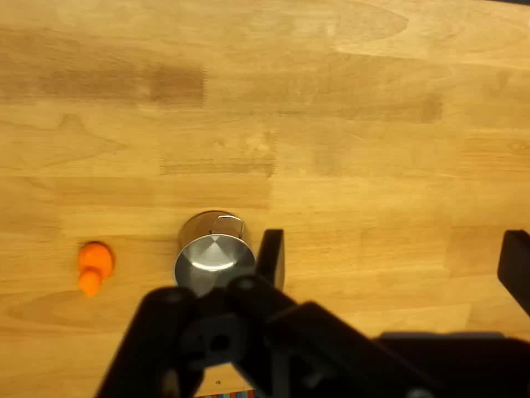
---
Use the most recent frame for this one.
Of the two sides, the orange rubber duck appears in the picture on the left.
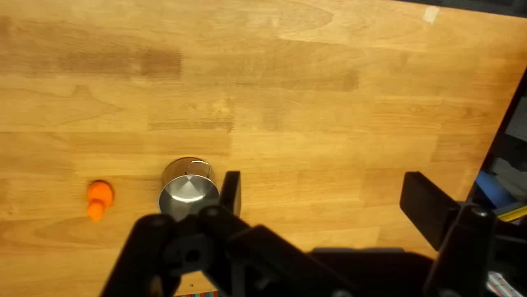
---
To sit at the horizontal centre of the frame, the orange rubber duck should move right.
